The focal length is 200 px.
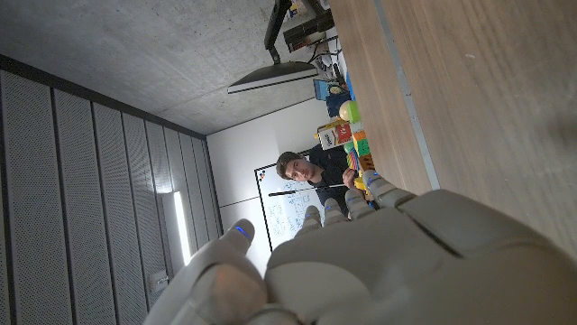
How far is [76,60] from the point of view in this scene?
3.770 ft

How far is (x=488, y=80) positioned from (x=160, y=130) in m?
2.248

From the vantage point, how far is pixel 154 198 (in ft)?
5.478

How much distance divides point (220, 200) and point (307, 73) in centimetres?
205.5

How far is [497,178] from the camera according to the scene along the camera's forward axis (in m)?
0.143

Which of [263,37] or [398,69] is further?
[263,37]

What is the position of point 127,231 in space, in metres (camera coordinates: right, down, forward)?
(-1.134, 0.380, 1.400)

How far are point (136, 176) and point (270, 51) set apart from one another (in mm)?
1366

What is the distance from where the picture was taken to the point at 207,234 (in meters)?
2.178

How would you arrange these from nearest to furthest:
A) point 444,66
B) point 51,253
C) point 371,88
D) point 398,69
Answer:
point 444,66, point 398,69, point 371,88, point 51,253

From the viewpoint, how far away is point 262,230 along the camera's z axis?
91.26 inches

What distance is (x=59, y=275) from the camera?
1032 millimetres

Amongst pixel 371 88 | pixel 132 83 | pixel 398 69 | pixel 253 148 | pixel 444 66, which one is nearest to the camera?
pixel 444 66

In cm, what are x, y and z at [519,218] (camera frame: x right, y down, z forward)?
(15.3, 2.8, 13.2)

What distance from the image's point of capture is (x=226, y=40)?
1284 mm

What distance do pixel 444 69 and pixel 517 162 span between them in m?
0.087

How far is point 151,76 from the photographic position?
4.618ft

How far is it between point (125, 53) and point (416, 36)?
1.565 meters

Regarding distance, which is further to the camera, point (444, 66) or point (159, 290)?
point (159, 290)

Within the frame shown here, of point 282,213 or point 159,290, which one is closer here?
point 159,290

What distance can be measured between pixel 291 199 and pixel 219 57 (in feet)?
4.284

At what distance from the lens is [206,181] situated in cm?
236.8

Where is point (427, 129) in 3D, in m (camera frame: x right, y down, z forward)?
(0.150, -0.043, 0.217)
